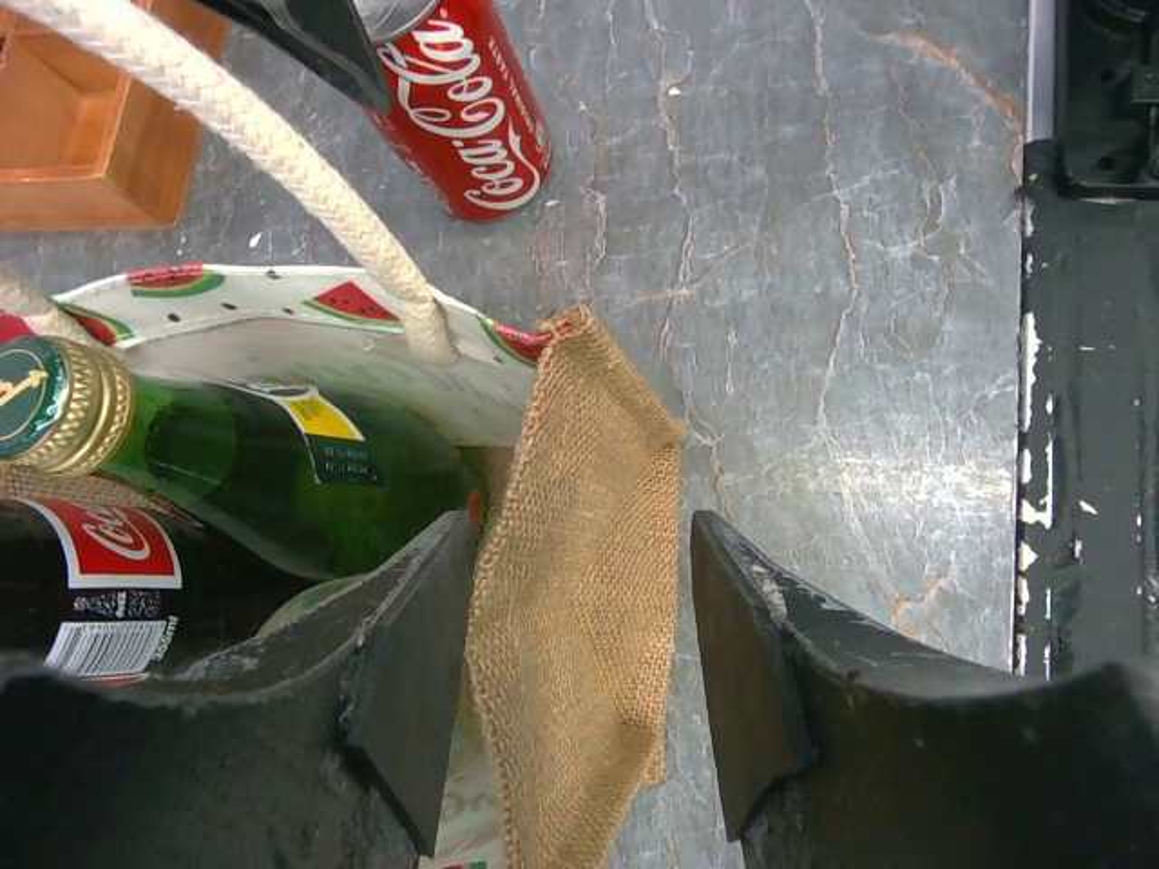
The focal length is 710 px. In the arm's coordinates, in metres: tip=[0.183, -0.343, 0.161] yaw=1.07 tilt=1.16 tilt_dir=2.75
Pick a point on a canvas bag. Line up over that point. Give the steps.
Canvas bag: at (573, 607)
Going straight down, the gripper lands at: (664, 568)
Error right in the picture ≈ -0.020 m
Error up in the picture ≈ -0.016 m
Picture right, in the arm's axes = (cos(yaw), sin(yaw)) = (cos(1.07), sin(1.07)) = (0.480, 0.877)
Picture up, in the arm's axes = (-sin(yaw), cos(yaw)) = (-0.877, 0.480)
Move = error right × picture right + error up × picture up = -0.020 × (0.480, 0.877) + (-0.016) × (-0.877, 0.480) = (0.004, -0.025) m
New position = tip + move = (0.183, -0.343) + (0.004, -0.025) = (0.187, -0.368) m
Distance to move = √(0.004² + (-0.025)²) = 0.025 m
Lined up before moving (within 0.02 m)? 0.025 ≥ 0.02, so no
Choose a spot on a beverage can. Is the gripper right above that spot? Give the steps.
Beverage can: at (464, 125)
Going straight down, the gripper lands at: (664, 568)
Error right in the picture ≈ -0.064 m
Error up in the picture ≈ 0.165 m
Picture right, in the arm's axes = (cos(yaw), sin(yaw)) = (cos(1.07), sin(1.07)) = (0.480, 0.877)
Picture up, in the arm's axes = (-sin(yaw), cos(yaw)) = (-0.877, 0.480)
Move = error right × picture right + error up × picture up = -0.064 × (0.480, 0.877) + 0.165 × (-0.877, 0.480) = (-0.175, 0.023) m
New position = tip + move = (0.183, -0.343) + (-0.175, 0.023) = (0.008, -0.320) m
Distance to move = √((-0.175)² + 0.023²) = 0.177 m
Lined up (within 0.02 m)? 0.177 ≥ 0.02, so no
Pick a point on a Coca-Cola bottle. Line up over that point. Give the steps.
Coca-Cola bottle: at (114, 592)
Going straight down, the gripper lands at: (664, 568)
Error right in the picture ≈ -0.129 m
Error up in the picture ≈ -0.012 m
Picture right, in the arm's axes = (cos(yaw), sin(yaw)) = (cos(1.07), sin(1.07)) = (0.480, 0.877)
Picture up, in the arm's axes = (-sin(yaw), cos(yaw)) = (-0.877, 0.480)
Move = error right × picture right + error up × picture up = -0.129 × (0.480, 0.877) + (-0.012) × (-0.877, 0.480) = (-0.051, -0.119) m
New position = tip + move = (0.183, -0.343) + (-0.051, -0.119) = (0.132, -0.462) m
Distance to move = √((-0.051)² + (-0.119)²) = 0.129 m
Lined up before moving (within 0.02 m)? 0.129 ≥ 0.02, so no
